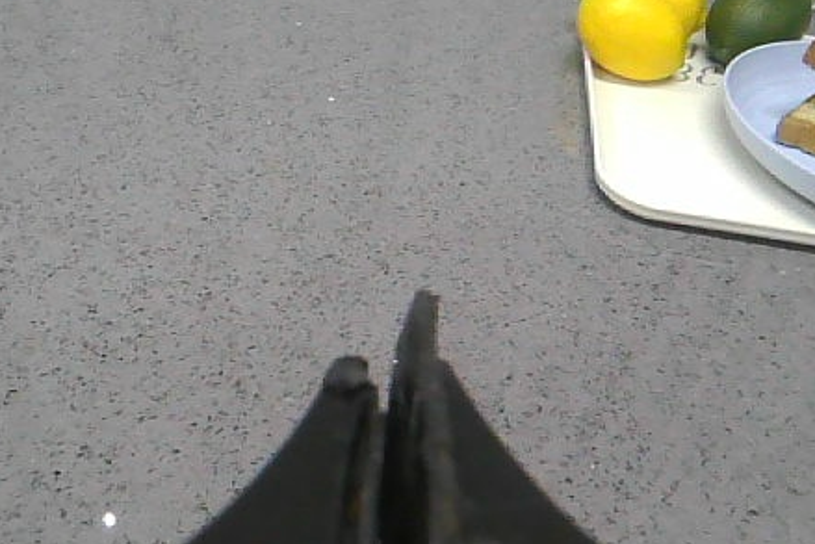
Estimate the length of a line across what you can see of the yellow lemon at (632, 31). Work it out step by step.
True span: about 7.8 cm
Endpoints: (577, 10), (686, 53)
Apparent span = sqrt((686 - 577)^2 + (53 - 10)^2) = 117 px
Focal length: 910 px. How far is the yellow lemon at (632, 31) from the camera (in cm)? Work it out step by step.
Depth = focal length * true span / apparent span = 910 * 7.8 / 117 = 60.7 cm
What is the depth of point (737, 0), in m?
0.64
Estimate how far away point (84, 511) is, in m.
0.33
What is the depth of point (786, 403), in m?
0.41
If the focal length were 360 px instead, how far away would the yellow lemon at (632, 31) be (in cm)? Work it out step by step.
Depth = focal length * true span / apparent span = 360 * 7.8 / 117 = 24.0 cm
